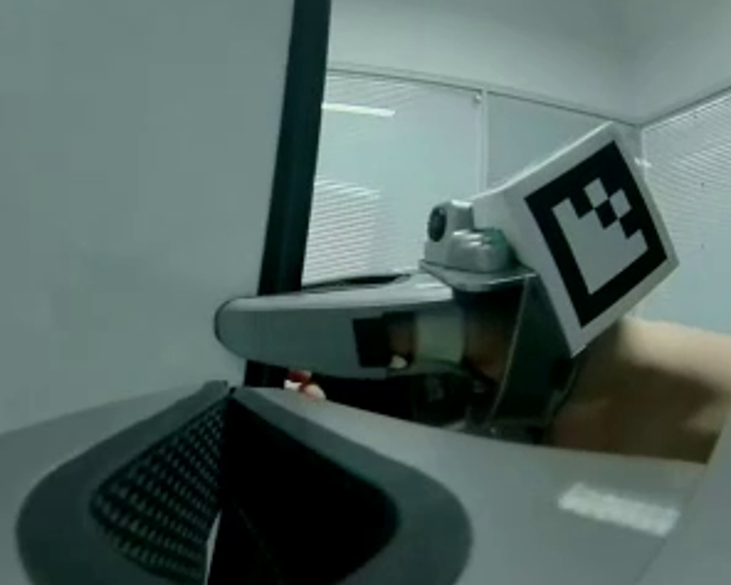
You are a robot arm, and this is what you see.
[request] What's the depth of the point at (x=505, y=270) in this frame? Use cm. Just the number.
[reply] 16.3
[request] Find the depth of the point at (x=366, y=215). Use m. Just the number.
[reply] 2.127
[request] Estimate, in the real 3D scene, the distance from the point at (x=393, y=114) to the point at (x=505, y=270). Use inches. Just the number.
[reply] 85.8
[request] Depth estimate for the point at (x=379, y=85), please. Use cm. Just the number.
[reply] 204.9
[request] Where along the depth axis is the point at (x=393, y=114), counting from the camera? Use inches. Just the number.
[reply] 82.2
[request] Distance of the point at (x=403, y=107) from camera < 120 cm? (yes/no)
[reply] no
